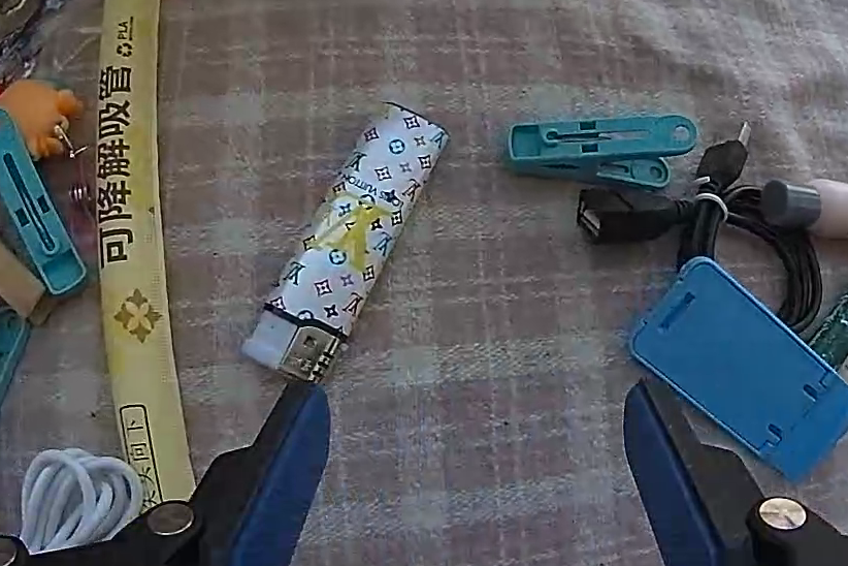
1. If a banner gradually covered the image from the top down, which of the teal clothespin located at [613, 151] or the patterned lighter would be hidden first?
the teal clothespin
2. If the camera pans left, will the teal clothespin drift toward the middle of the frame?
no
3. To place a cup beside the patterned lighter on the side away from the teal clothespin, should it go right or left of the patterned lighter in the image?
left
